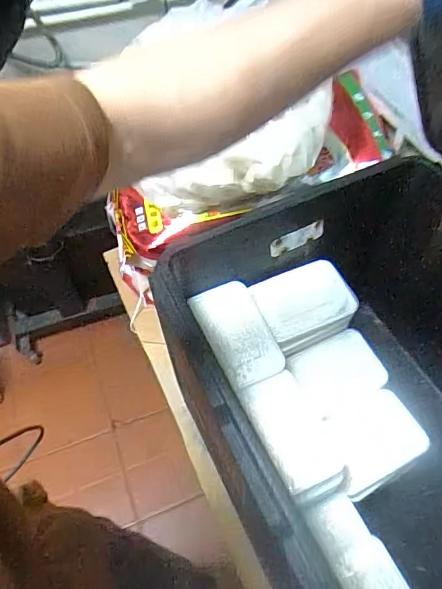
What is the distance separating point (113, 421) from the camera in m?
1.507

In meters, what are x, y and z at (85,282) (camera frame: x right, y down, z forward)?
(-0.497, -0.045, 1.656)

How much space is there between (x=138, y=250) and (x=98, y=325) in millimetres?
911

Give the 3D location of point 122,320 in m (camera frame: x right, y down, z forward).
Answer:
(-0.372, 0.099, 1.694)

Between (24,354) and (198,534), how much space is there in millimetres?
856

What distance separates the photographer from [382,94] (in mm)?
953

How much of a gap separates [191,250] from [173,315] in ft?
0.363

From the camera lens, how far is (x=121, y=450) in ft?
4.792

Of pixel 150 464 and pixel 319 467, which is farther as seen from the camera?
pixel 150 464

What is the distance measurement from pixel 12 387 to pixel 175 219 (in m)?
1.037

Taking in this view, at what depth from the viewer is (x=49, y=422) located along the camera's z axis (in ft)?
4.953

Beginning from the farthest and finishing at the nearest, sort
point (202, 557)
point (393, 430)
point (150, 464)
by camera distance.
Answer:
point (150, 464) → point (202, 557) → point (393, 430)

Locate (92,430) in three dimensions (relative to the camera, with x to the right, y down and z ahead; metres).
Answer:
(-0.425, 0.450, 1.492)

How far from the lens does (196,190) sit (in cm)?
81.0

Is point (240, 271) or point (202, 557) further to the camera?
point (202, 557)

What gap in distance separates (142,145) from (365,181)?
1.694 ft

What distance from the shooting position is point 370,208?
0.754 metres

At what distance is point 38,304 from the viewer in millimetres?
1678

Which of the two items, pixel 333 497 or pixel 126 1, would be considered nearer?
pixel 333 497

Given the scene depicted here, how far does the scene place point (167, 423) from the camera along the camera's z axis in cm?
148.0

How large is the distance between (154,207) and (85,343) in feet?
3.133

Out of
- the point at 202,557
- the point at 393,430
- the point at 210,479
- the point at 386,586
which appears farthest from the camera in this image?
the point at 202,557

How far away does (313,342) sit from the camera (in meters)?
0.761
